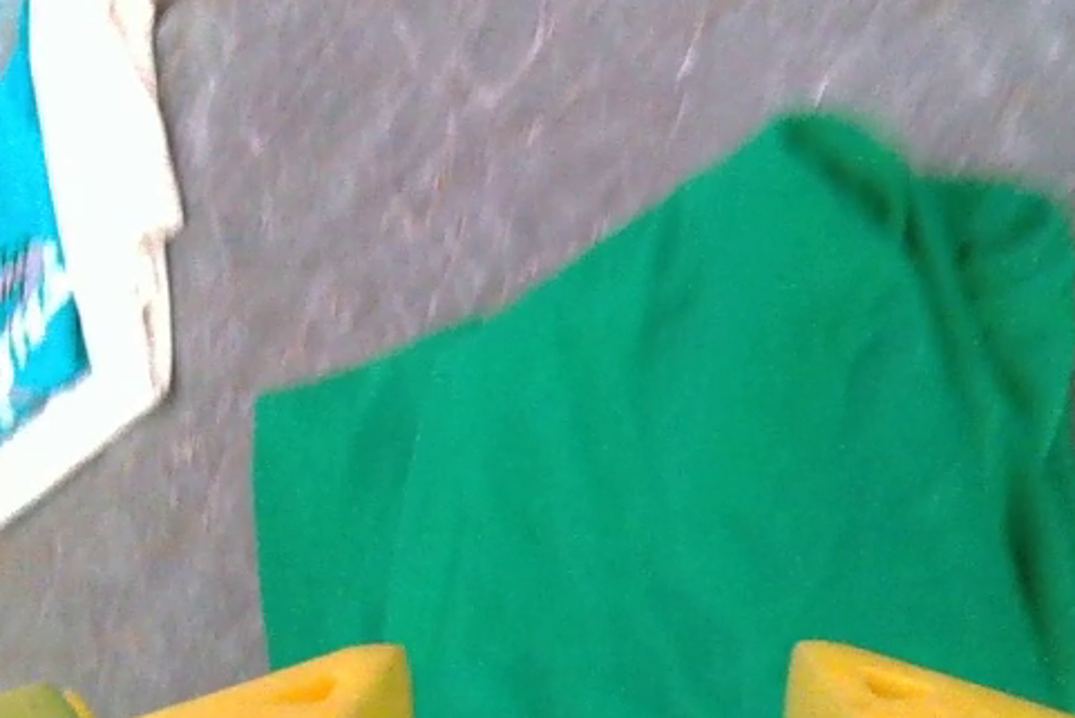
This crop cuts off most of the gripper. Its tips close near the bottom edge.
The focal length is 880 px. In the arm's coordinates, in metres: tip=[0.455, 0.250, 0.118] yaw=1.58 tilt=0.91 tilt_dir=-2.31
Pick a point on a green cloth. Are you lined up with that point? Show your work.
Green cloth: at (776, 423)
Where the gripper would land if lowered straight down: (925, 591)
Offset right in the image ≈ -0.027 m
Offset up in the image ≈ 0.030 m
Image right, in the arm's axes = (cos(yaw), sin(yaw)) = (cos(1.58), sin(1.58)) = (-0.009, 1.000)
Image up, in the arm's axes = (-sin(yaw), cos(yaw)) = (-1.000, -0.009)
Move = offset right × image right + offset up × image up = -0.027 × (-0.009, 1.000) + 0.030 × (-1.000, -0.009) = (-0.030, -0.027) m
Target = tip + move = (0.455, 0.250) + (-0.030, -0.027) = (0.425, 0.223) m
Distance to move = √((-0.030)² + (-0.027)²) = 0.040 m
Lined up (within 0.02 m)? 0.040 ≥ 0.02, so no
